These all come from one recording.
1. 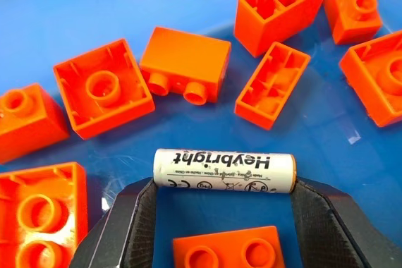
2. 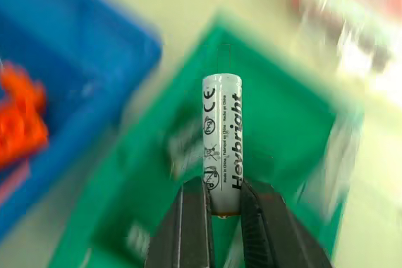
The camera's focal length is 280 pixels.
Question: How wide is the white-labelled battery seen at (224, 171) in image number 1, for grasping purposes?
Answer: 1.4 centimeters.

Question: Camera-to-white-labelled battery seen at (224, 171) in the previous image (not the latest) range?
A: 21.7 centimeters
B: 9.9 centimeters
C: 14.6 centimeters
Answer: B

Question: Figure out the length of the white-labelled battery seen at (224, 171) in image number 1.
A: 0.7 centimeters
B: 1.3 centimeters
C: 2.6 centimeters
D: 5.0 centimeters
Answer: D

